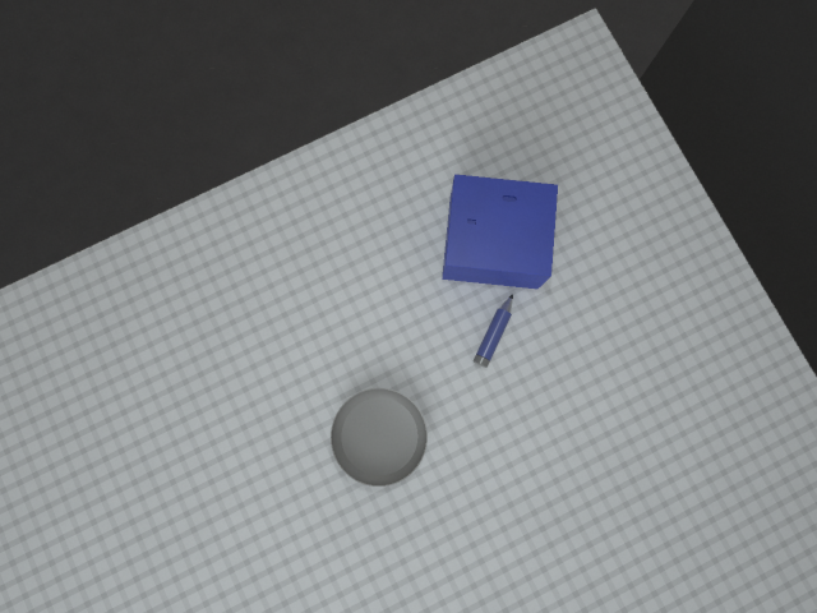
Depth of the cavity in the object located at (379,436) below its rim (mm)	15 mm
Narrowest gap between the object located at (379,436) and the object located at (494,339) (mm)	79 mm
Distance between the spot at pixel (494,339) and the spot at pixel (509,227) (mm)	123 mm
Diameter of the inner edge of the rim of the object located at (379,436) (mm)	101 mm
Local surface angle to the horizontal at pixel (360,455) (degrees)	0 degrees
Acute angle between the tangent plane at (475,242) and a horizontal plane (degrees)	0 degrees
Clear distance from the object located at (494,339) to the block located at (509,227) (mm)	10 mm
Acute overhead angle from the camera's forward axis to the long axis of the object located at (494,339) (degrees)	26 degrees
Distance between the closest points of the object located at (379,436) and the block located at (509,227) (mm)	135 mm
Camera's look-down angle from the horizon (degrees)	81 degrees
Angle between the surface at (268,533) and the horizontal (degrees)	0 degrees
